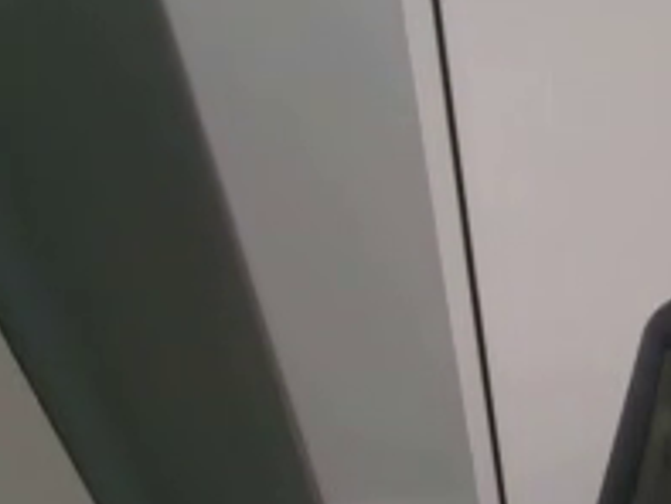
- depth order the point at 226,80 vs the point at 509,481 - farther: the point at 226,80
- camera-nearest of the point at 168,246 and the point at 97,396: the point at 97,396
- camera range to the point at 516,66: 417 mm
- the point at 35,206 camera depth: 527 mm
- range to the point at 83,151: 585 mm
